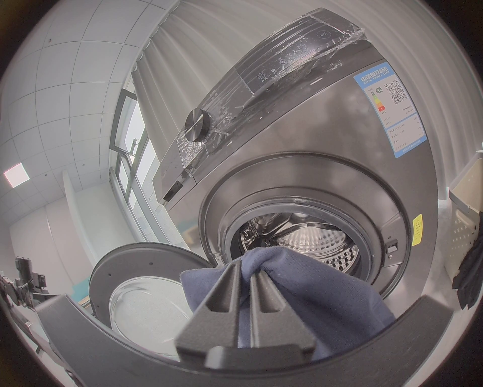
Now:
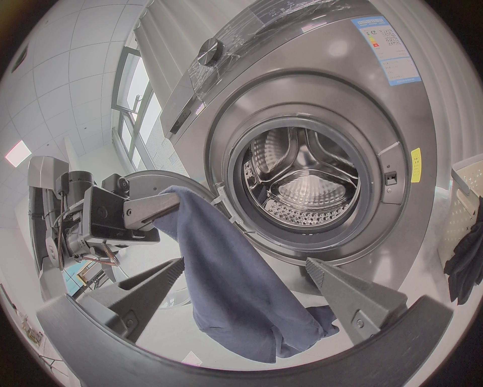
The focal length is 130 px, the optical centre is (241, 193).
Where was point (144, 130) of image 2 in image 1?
[140, 173]
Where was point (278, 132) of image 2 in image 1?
hidden
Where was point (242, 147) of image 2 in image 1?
[238, 226]
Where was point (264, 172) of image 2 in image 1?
[262, 225]
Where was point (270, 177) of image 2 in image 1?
[268, 230]
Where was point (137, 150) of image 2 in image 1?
[133, 192]
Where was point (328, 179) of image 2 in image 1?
[328, 228]
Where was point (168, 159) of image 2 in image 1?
hidden
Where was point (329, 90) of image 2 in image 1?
[328, 173]
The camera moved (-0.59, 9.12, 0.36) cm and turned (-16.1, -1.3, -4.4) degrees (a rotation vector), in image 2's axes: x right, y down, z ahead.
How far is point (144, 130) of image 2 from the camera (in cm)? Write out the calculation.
Match in image 1: (140, 173)
Lens distortion: too large to triangulate
Estimated depth ≈ 198.8 cm
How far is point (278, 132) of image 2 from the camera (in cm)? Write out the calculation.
Match in image 1: hidden, so can't triangulate
Estimated depth ≈ 48.9 cm
